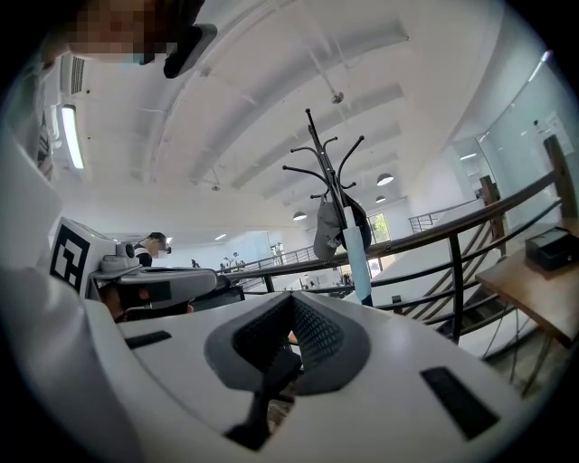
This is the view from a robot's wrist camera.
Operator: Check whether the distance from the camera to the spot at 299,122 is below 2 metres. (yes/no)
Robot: no
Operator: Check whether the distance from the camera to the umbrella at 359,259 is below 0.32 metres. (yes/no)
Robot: no
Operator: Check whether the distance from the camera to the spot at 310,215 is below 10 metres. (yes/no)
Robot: yes
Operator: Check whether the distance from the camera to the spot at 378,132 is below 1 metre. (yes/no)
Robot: no
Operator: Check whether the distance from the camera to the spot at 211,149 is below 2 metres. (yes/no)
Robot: no
